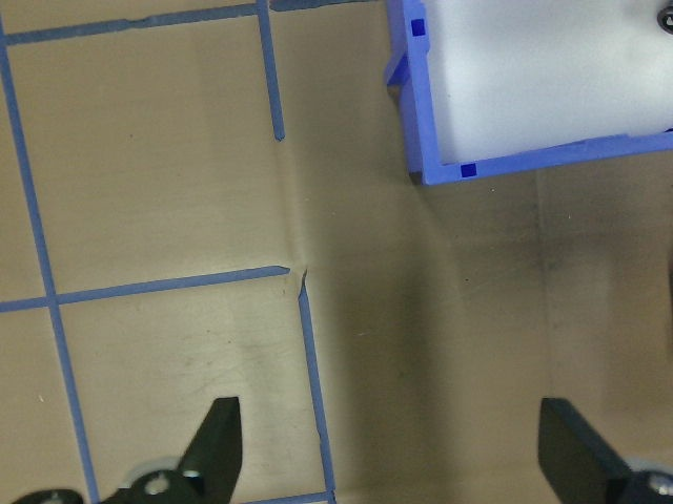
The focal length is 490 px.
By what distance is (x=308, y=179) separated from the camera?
0.458m

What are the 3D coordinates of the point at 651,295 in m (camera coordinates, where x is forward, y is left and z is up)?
(0.477, -0.305, -0.042)

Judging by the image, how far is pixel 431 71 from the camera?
429 mm

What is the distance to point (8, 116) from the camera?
17.57 inches

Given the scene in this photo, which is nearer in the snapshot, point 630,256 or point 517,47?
point 517,47

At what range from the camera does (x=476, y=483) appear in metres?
0.497

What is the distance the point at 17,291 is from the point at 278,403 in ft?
0.898

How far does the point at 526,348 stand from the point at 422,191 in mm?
187

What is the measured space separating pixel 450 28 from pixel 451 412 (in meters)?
0.362

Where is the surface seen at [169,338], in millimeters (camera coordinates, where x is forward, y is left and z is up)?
(474, 167, -84)

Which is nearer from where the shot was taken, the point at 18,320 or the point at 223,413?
the point at 223,413

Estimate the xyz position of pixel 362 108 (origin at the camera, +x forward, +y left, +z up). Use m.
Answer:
(0.451, -0.020, 0.134)

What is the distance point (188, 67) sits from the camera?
1.458 ft

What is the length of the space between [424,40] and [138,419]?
16.99 inches

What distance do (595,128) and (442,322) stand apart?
0.746 feet

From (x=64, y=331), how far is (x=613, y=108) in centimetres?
55.6

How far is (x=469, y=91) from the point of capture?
43.3 centimetres

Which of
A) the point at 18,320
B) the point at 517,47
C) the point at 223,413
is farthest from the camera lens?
the point at 18,320

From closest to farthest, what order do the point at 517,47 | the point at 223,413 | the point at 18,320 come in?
the point at 223,413
the point at 517,47
the point at 18,320

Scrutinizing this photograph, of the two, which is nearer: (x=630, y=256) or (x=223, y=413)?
(x=223, y=413)

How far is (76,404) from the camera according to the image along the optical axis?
0.481m

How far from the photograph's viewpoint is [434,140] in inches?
12.72

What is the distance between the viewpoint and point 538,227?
0.467 meters
